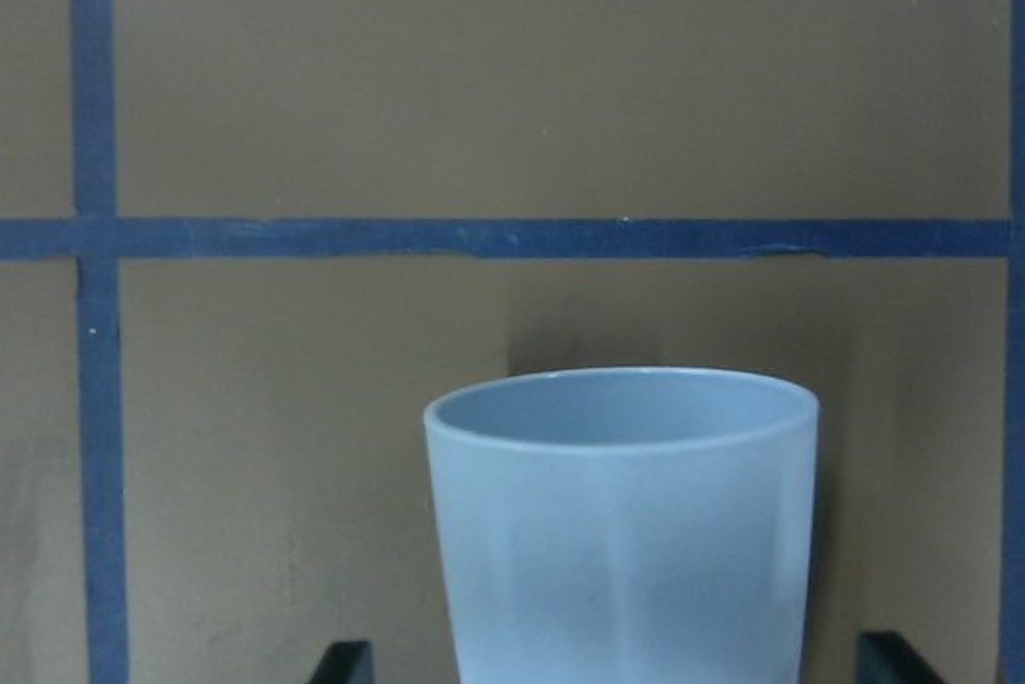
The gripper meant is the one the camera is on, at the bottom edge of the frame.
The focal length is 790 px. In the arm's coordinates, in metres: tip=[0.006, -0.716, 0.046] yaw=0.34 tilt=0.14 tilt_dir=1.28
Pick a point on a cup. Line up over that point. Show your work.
Cup: pixel (624, 510)
Spot straight below the gripper: (609, 654)
Offset right in the image: about 0.000 m
Offset up in the image: about 0.033 m
Image right, in the arm's axes = (cos(yaw), sin(yaw)) = (cos(0.34), sin(0.34)) = (0.943, 0.333)
Image up, in the arm's axes = (-sin(yaw), cos(yaw)) = (-0.333, 0.943)
Move = offset right * image right + offset up * image up = 0.000 * (0.943, 0.333) + 0.033 * (-0.333, 0.943) = (-0.011, 0.031) m
Goal = tip + move = (0.006, -0.716) + (-0.011, 0.031) = (-0.005, -0.685) m
Length of the move = sqrt((-0.011)^2 + 0.031^2) = 0.033 m
Lined up to begin with (within 0.02 m)? 0.033 >= 0.02, so no
